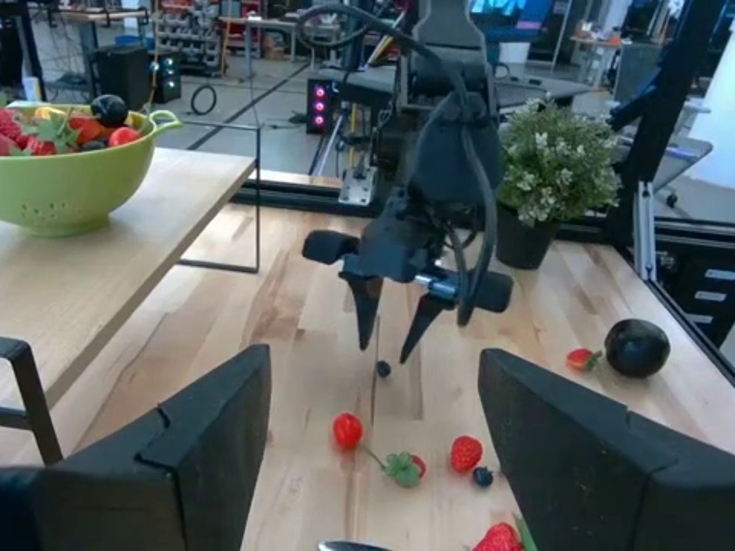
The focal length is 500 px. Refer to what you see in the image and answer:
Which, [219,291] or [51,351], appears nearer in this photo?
[51,351]

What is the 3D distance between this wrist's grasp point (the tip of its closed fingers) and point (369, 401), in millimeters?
284

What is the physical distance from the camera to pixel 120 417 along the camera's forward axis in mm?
345

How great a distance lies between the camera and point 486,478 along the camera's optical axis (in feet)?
1.10

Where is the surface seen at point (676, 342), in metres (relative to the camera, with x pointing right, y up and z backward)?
(0.302, -0.066, -0.506)

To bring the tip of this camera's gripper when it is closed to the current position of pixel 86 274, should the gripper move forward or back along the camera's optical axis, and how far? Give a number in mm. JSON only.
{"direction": "forward", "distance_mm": 197}

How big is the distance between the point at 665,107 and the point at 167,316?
2.273 ft

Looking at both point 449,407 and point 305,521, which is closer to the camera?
point 305,521

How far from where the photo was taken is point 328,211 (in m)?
0.67

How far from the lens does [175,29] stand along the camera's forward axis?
12.177 ft

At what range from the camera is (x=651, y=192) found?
2.484 feet

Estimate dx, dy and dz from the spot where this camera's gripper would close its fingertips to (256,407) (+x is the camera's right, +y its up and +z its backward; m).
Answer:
(-0.023, -0.004, 0.020)

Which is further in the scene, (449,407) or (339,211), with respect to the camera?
(339,211)

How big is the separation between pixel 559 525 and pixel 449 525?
0.852ft

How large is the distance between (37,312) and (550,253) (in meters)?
0.55

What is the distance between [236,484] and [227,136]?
3160 mm

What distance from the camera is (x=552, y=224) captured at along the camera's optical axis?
2.039ft

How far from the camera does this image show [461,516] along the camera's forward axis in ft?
1.03

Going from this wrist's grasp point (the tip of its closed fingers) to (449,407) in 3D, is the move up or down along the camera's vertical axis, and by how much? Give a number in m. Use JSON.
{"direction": "down", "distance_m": 0.082}

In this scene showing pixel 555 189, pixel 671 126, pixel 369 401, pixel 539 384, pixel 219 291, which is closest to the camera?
pixel 539 384

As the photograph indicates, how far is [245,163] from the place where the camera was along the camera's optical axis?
485 millimetres

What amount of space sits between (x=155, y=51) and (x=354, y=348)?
12.579 ft

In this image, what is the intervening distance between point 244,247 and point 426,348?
23.6cm

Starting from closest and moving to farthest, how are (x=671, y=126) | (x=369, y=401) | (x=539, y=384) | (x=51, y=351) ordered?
(x=539, y=384)
(x=51, y=351)
(x=369, y=401)
(x=671, y=126)

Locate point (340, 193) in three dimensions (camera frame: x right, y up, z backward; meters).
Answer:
(-0.039, 0.114, -0.695)

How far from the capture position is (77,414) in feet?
1.12

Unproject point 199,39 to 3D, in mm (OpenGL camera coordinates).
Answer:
(-1313, 1846, -3780)
